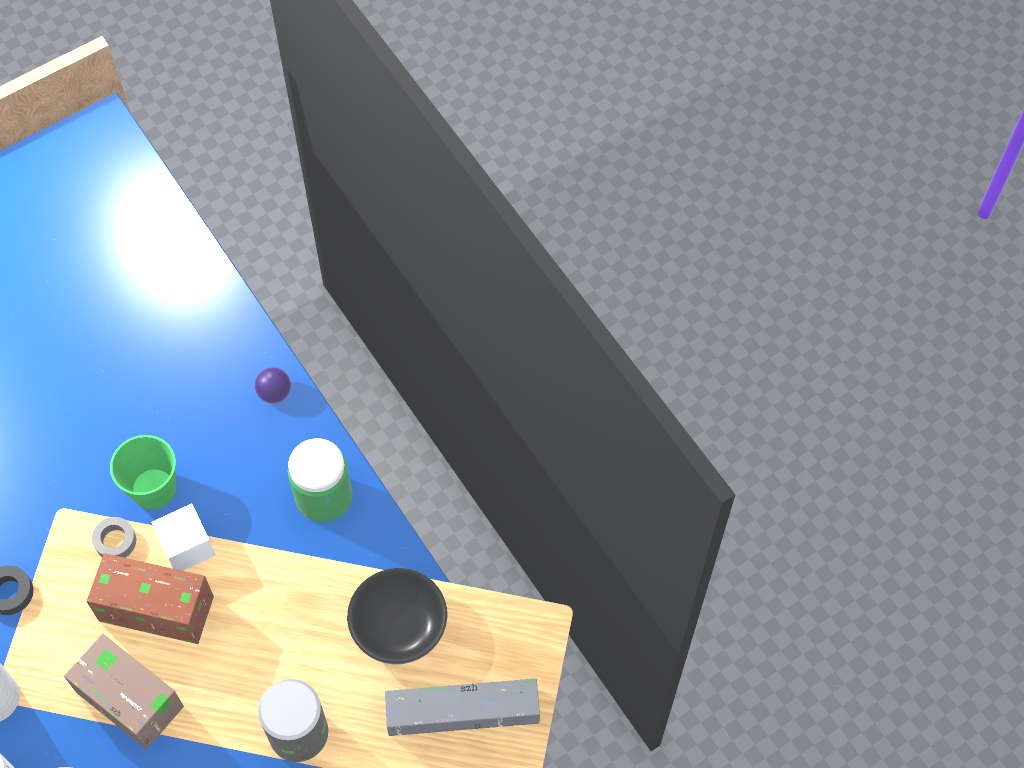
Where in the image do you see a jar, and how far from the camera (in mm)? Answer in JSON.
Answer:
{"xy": [320, 480], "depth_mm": 2208}

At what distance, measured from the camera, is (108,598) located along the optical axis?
217.5 centimetres

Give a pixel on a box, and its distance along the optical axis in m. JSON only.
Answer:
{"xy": [150, 598], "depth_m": 2.175}

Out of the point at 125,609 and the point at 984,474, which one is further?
the point at 984,474

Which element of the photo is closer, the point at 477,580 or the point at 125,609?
the point at 125,609

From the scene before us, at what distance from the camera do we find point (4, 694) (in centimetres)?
214.1

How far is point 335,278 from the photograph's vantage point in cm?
332.5

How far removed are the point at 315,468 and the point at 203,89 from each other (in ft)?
5.480

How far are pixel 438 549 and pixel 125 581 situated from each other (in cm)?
108.9

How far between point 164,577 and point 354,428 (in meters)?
1.155

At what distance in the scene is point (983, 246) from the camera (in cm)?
350.6

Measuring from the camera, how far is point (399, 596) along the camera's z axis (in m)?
2.253

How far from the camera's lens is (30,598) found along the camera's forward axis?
225.1 centimetres

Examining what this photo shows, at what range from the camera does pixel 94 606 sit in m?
2.184

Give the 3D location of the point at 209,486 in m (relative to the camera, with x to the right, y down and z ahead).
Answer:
(-0.400, 0.135, 2.326)

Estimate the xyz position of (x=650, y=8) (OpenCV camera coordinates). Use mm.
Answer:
(296, -803, 3768)

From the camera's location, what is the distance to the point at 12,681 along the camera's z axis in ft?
7.129

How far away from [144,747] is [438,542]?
111.9 cm
